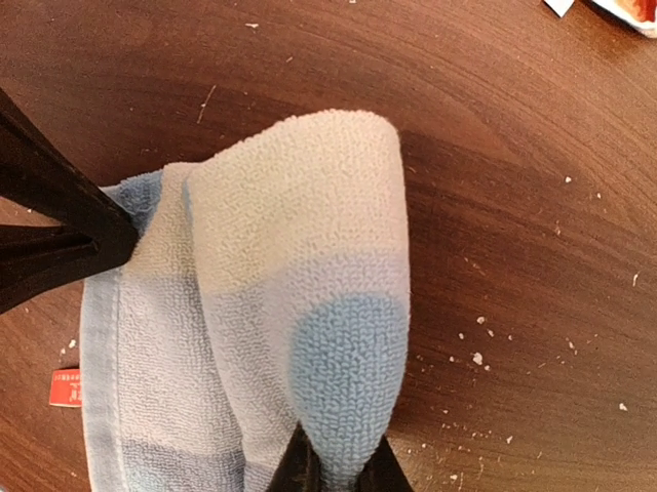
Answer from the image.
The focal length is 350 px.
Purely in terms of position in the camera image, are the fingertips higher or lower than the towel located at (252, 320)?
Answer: In the camera image, the fingertips appear lower than the towel located at (252, 320).
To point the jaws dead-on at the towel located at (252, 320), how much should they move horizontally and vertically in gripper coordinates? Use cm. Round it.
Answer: The in-plane displacement from the gripper axis to the towel located at (252, 320) amounts to 2cm to the left and 3cm up.
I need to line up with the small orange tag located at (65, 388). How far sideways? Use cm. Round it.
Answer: 12cm to the left to line up with the small orange tag located at (65, 388).
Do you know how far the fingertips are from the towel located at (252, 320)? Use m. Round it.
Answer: 0.04m in a straight line.
